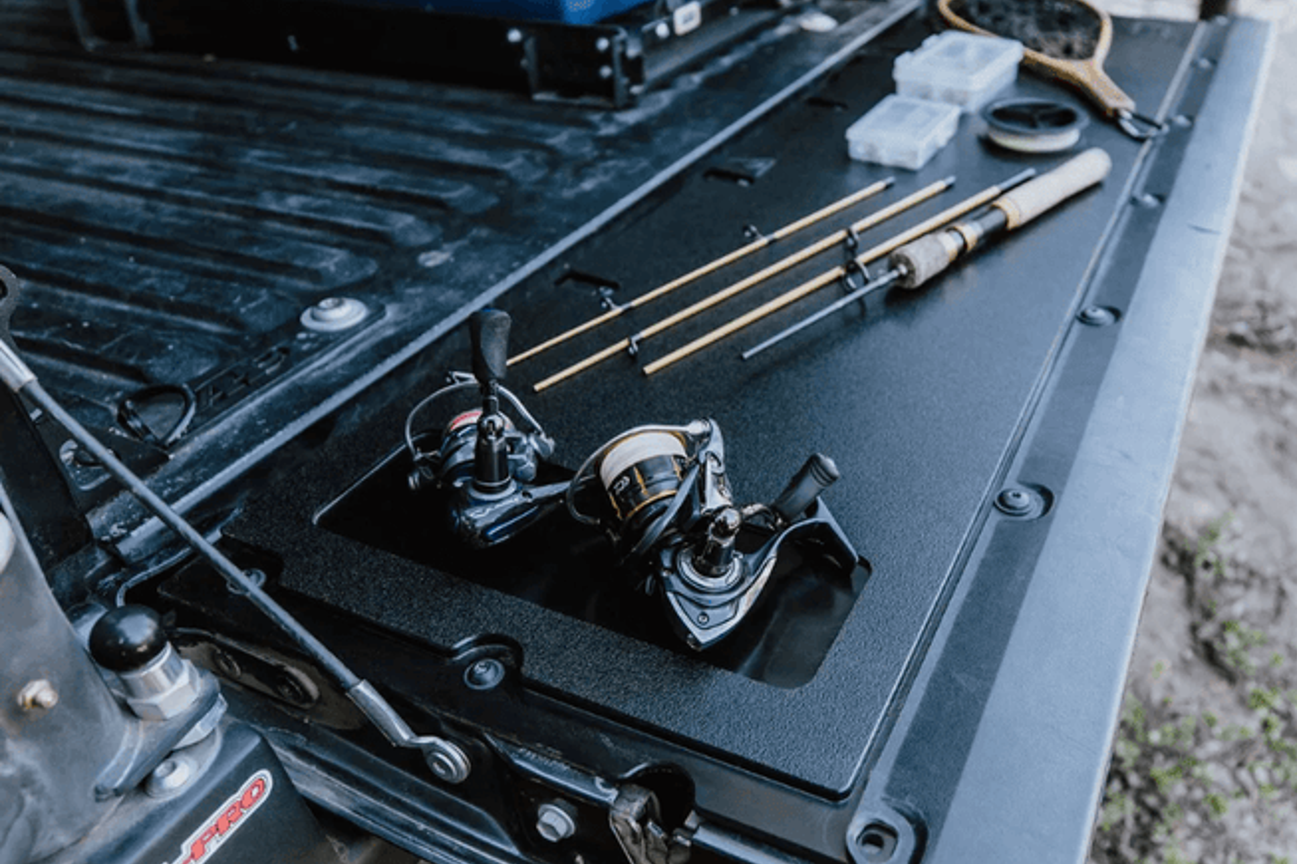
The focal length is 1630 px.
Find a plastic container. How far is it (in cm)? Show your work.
Position in the image: (958, 68)
Endpoints: (894, 76), (1021, 60)
Size in pixels = √((1021 − 894)² + (76 − 60)²) = 128 px
Real size ≈ 9.9 cm
Distance = focal length × real size ÷ size in pixels = 1630 × 9.9 ÷ 128 = 126.1 cm
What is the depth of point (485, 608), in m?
0.796
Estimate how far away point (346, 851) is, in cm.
79.2
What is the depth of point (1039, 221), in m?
1.089
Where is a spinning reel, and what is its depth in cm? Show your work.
Position in the image: (700, 523)
Endpoints: (573, 479), (851, 571)
Size in pixels = √((851 − 573)² + (571 − 479)²) = 293 px
Real size ≈ 13.8 cm
Distance = focal length × real size ÷ size in pixels = 1630 × 13.8 ÷ 293 = 76.8 cm
